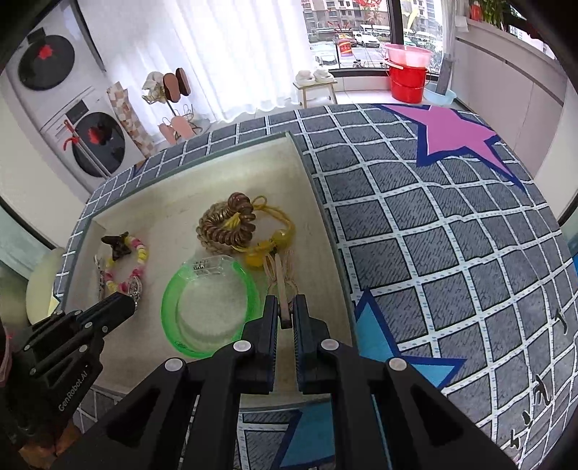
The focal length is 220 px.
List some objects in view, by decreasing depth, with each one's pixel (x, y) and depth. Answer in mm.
red bucket: [408, 83]; 1071 mm
white rectangular tray: [165, 214]; 216 mm
colorful beaded bracelet: [130, 241]; 198 mm
brown spiral hair tie: [212, 232]; 168 mm
yellow hair tie: [281, 239]; 158 mm

